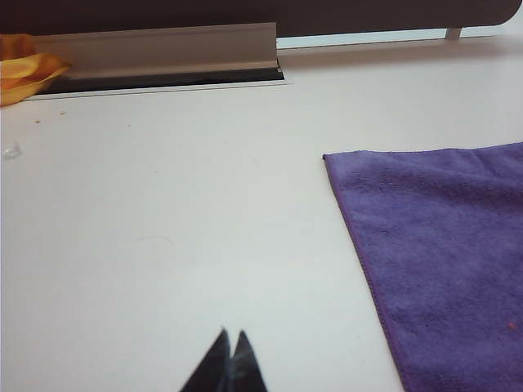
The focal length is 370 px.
> What lateral offset do the fingertips have to make up to be aligned with the cloth at x=433, y=216?
Just about 132 millimetres right.
> Estimate how much forward motion is left before the fingertips draw even with the cloth at x=433, y=216.
175 millimetres forward.
